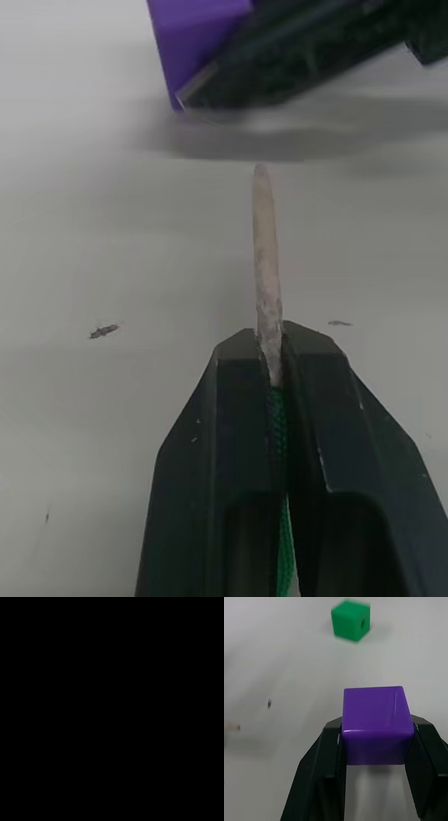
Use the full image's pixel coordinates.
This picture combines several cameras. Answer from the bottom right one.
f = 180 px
open gripper how much for the purple block near 377,723 (cm)? Digits only. 2.8
